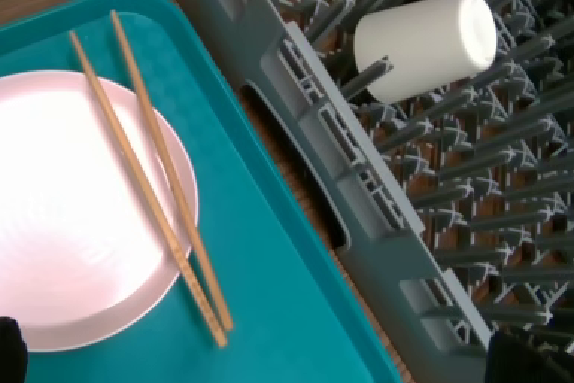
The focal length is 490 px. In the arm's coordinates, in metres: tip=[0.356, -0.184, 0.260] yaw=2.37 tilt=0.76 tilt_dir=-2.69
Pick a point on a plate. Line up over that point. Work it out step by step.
Plate: at (29, 245)
Spot straight below the gripper: (139, 310)
Gap right in the picture ≈ -0.074 m
Gap up in the picture ≈ 0.041 m
Picture right, in the arm's axes = (cos(yaw), sin(yaw)) = (cos(2.37), sin(2.37)) = (-0.717, 0.697)
Picture up, in the arm's axes = (-sin(yaw), cos(yaw)) = (-0.697, -0.717)
Move = gap right * picture right + gap up * picture up = -0.074 * (-0.717, 0.697) + 0.041 * (-0.697, -0.717) = (0.024, -0.081) m
New position = tip + move = (0.356, -0.184) + (0.024, -0.081) = (0.380, -0.265) m
Distance to move = sqrt(0.024^2 + (-0.081)^2) = 0.084 m
Lined up before the move (within 0.02 m)? 0.084 >= 0.02, so no
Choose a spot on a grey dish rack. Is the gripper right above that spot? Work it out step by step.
Grey dish rack: at (527, 188)
Spot straight below the gripper: (139, 310)
Gap right in the picture ≈ 0.332 m
Gap up in the picture ≈ 0.106 m
Picture right, in the arm's axes = (cos(yaw), sin(yaw)) = (cos(2.37), sin(2.37)) = (-0.717, 0.697)
Picture up, in the arm's axes = (-sin(yaw), cos(yaw)) = (-0.697, -0.717)
Move = gap right * picture right + gap up * picture up = 0.332 * (-0.717, 0.697) + 0.106 * (-0.697, -0.717) = (-0.312, 0.155) m
New position = tip + move = (0.356, -0.184) + (-0.312, 0.155) = (0.044, -0.029) m
Distance to move = sqrt((-0.312)^2 + 0.155^2) = 0.348 m
Lined up (within 0.02 m)? 0.348 >= 0.02, so no
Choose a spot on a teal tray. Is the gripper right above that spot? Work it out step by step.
Teal tray: at (301, 382)
Spot straight below the gripper: (139, 310)
Gap right in the picture ≈ 0.124 m
Gap up in the picture ≈ -0.052 m
Picture right, in the arm's axes = (cos(yaw), sin(yaw)) = (cos(2.37), sin(2.37)) = (-0.717, 0.697)
Picture up, in the arm's axes = (-sin(yaw), cos(yaw)) = (-0.697, -0.717)
Move = gap right * picture right + gap up * picture up = 0.124 * (-0.717, 0.697) + (-0.052) * (-0.697, -0.717) = (-0.053, 0.124) m
New position = tip + move = (0.356, -0.184) + (-0.053, 0.124) = (0.303, -0.060) m
Distance to move = sqrt((-0.053)^2 + 0.124^2) = 0.135 m
Lined up (within 0.02 m)? 0.135 >= 0.02, so no
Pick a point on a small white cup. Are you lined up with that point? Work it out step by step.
Small white cup: at (437, 33)
Spot straight below the gripper: (139, 310)
Gap right in the picture ≈ 0.181 m
Gap up in the picture ≈ 0.188 m
Picture right, in the arm's axes = (cos(yaw), sin(yaw)) = (cos(2.37), sin(2.37)) = (-0.717, 0.697)
Picture up, in the arm's axes = (-sin(yaw), cos(yaw)) = (-0.697, -0.717)
Move = gap right * picture right + gap up * picture up = 0.181 * (-0.717, 0.697) + 0.188 * (-0.697, -0.717) = (-0.261, -0.009) m
New position = tip + move = (0.356, -0.184) + (-0.261, -0.009) = (0.095, -0.193) m
Distance to move = sqrt((-0.261)^2 + (-0.009)^2) = 0.261 m
Lined up (within 0.02 m)? 0.261 >= 0.02, so no
